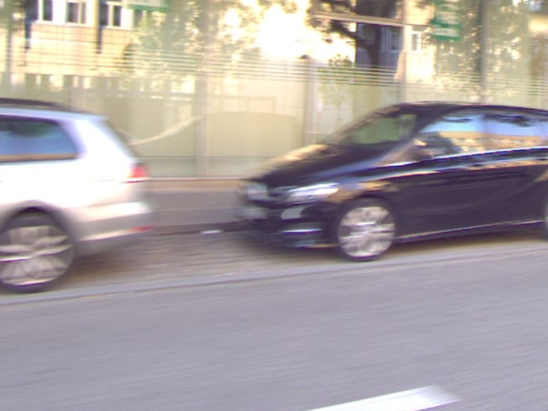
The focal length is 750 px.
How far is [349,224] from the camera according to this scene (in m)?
7.40

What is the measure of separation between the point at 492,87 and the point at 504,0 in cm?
174

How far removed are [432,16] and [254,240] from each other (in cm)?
697

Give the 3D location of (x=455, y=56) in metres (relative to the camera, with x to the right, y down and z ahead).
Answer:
(3.49, -2.73, 13.96)

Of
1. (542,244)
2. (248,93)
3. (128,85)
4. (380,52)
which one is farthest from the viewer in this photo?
(380,52)

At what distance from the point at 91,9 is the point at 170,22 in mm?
5366

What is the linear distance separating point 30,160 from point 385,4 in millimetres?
10411

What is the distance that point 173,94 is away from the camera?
1173 cm

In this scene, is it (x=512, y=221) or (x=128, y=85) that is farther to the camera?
(x=128, y=85)

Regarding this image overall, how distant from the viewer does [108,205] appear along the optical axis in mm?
6549

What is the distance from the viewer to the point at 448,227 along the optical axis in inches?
315

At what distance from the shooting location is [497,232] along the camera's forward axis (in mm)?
8811

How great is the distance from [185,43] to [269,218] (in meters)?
5.12

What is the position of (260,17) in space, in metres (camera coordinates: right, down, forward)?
(-0.22, -3.00, 12.39)

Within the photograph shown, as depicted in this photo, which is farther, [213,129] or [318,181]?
[213,129]

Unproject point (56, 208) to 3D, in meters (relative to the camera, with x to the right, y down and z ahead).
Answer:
(-1.74, 0.01, 6.41)

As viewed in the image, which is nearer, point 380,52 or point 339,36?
point 380,52

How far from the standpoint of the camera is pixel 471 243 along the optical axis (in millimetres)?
8091

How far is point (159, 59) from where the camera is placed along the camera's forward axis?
38.3 ft

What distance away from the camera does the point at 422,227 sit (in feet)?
25.7

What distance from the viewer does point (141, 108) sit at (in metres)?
11.6

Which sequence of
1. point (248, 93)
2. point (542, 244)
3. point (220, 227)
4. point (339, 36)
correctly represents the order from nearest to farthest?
point (542, 244)
point (220, 227)
point (248, 93)
point (339, 36)

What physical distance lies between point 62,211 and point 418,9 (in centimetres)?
906
